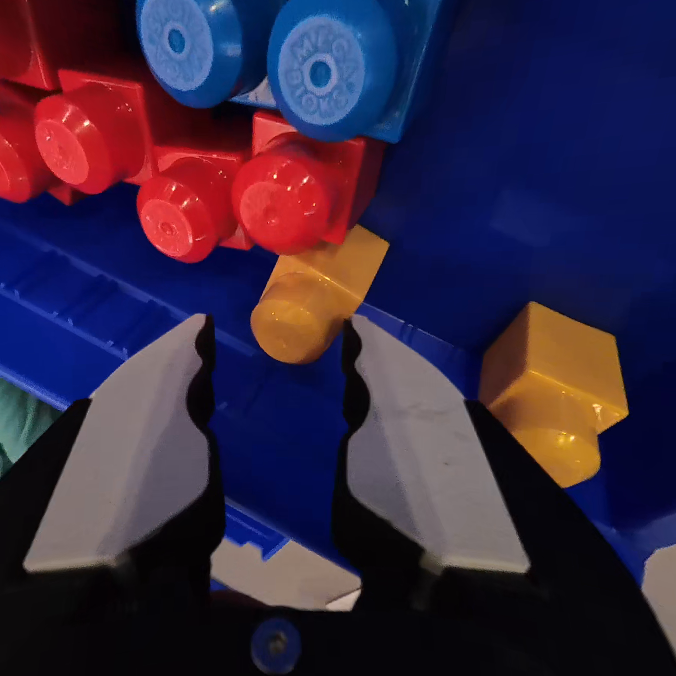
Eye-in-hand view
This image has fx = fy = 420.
Depth ordering question: the deep blue bin @ (592, 123) in front of the surface at (404, 559) relative to the camera? (Y/N)

N

What is the Euclidean distance between the surface at (387, 524) and the deep blue bin @ (592, 123) in inches? Tell me briefly.

Just about 4.8 in.

The surface at (377, 248) is how far from the surface at (546, 268) in inches? Tell me briefly.

roughly 2.3 in

So how far away from us is the surface at (400, 147) in this picture in inches? Tell me briefly.

That's 5.7 in.

